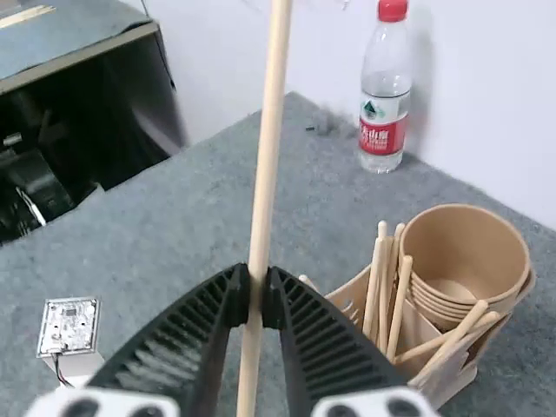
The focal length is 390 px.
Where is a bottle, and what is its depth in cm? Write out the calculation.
Pixel: (387, 73)
Edge pixels: (362, 85), (410, 87)
Apparent span = √((410 − 362)² + (87 − 85)²) = 48 px
Actual span ≈ 5.7 cm
Depth = focal length × actual span / apparent span = 390 × 5.7 / 48 = 46.3 cm
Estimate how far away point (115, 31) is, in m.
1.11
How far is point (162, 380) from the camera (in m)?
0.08
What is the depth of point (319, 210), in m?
0.53
